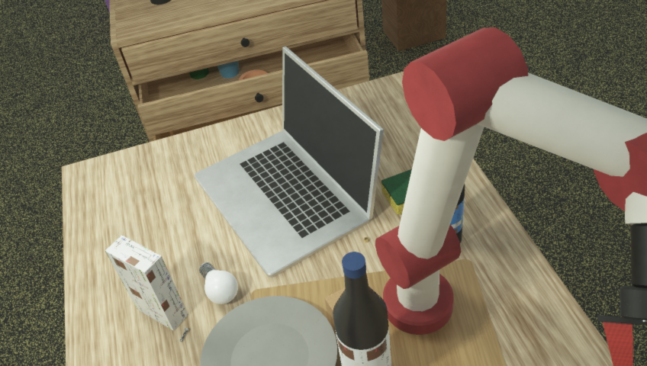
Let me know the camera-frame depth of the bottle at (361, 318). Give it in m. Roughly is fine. 0.87 m
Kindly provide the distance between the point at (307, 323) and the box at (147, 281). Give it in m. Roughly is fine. 0.27 m
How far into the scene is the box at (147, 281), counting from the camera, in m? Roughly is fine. 1.04 m
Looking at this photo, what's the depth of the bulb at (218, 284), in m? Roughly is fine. 1.13 m
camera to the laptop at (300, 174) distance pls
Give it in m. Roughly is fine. 1.37 m
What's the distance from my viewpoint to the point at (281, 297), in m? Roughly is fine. 1.14 m
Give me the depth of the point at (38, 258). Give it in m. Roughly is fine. 2.32 m
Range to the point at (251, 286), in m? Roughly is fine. 1.19 m
